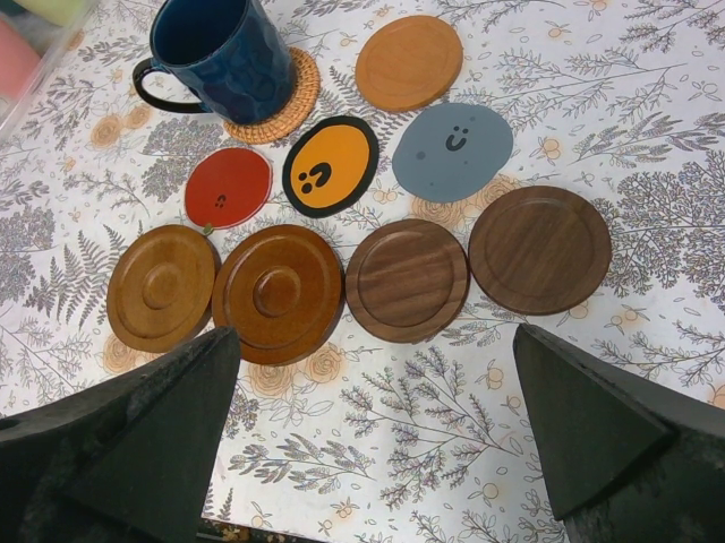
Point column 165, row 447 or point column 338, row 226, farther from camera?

point column 338, row 226

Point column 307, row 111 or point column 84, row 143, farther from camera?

point column 84, row 143

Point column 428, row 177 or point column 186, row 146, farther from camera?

point column 186, row 146

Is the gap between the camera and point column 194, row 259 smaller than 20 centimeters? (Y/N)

N

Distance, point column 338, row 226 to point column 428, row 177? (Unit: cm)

approximately 7.9 centimeters

